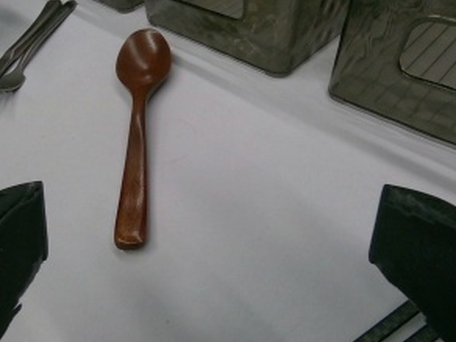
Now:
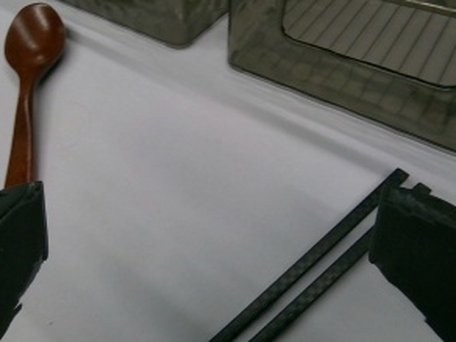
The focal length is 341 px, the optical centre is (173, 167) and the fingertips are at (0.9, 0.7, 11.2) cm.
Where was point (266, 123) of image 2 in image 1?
[371, 154]
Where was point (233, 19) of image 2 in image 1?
[341, 53]
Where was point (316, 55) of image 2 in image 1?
[426, 89]
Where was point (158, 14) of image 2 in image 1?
[261, 44]
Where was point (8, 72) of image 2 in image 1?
[118, 88]
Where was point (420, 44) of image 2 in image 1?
out of view
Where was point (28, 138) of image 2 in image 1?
[141, 148]
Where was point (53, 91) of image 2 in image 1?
[160, 108]
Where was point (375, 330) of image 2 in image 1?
out of view
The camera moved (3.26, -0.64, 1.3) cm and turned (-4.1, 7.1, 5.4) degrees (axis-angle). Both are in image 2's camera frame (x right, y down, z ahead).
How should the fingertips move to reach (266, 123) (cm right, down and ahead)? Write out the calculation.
Match in image 1: (371, 154)
Lens distortion: small
Corrected for the turn = (371, 154) rotated by (4.1, -7.1, -5.4) degrees = (316, 115)
Parallax in x = 316 − 266 = 50 px
Pixels from centre = 316 − 173 = 143 px
Depth = (focal length × move right − pixels from centre × move ahead) / parallax = (341 × 3.26 − 143 × 1.3) / 50 = (1111.66 − 185.9) / 50 = 925.76 / 50 = 18.5 cm
Right of the camera = (x − centre x) × depth / focal length = (266 − 173) × 18.5 / 341 = 5.0 cm
Down from the camera = (y − centre y) × depth / focal length = (123 − 167) × 18.5 / 341 = -2.4 cm
From the fingertips = (right, down, depth) − fingertips = (5.0, -2.4, 18.5) − (0.9, 0.7, 11.2) = (4.1, -3.1, 7.3) cm
Between the fingers? no
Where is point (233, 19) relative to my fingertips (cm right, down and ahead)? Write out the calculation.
Match in image 1: (341, 53)
Lens distortion: small
Corrected for the turn = (341, 53) rotated by (4.1, -7.1, -5.4) degrees = (283, 18)
Parallax in x = 283 − 233 = 50 px
Pixels from centre = 283 − 173 = 110 px
Depth = (focal length × move right − pixels from centre × move ahead) / parallax = (341 × 3.26 − 110 × 1.3) / 50 = (1111.66 − 143) / 50 = 968.66 / 50 = 19.4 cm
Right of the camera = (x − centre x) × depth / focal length = (233 − 173) × 19.4 / 341 = 3.4 cm
Down from the camera = (y − centre y) × depth / focal length = (19 − 167) × 19.4 / 341 = -8.4 cm
From the fingertips = (right, down, depth) − fingertips = (3.4, -8.4, 19.4) − (0.9, 0.7, 11.2) = (2.5, -9.1, 8.2) cm
Between the fingers? no
